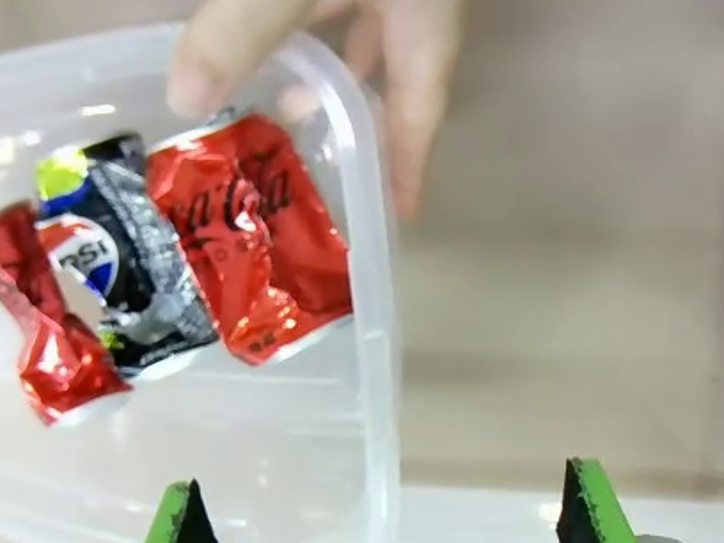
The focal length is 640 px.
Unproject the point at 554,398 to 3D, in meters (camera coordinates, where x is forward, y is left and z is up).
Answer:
(0.380, -0.119, -0.077)

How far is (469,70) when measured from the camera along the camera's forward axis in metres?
0.344

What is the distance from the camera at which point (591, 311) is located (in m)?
0.359

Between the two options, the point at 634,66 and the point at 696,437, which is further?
the point at 696,437

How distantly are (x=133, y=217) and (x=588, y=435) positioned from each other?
11.64 inches

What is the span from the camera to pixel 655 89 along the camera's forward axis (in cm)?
31.7

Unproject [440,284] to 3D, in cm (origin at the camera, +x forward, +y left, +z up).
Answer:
(38.1, -4.7, -0.8)

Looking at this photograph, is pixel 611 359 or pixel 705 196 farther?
pixel 611 359

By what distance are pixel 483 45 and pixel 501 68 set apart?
0.053 feet

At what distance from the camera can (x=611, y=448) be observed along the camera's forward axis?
0.377m

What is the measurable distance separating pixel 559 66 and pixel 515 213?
3.42 inches

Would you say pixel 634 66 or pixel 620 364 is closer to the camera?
pixel 634 66

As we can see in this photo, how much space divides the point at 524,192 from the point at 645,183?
0.225 feet

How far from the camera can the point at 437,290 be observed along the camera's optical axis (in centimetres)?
38.3

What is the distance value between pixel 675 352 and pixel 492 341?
112mm

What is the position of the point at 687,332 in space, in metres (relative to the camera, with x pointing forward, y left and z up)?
(0.345, -0.191, -0.033)

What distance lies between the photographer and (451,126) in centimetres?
35.5

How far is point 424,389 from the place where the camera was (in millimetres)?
403

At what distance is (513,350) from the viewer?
0.380m

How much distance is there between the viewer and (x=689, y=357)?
34.9cm

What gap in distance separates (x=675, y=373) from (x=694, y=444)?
0.173ft
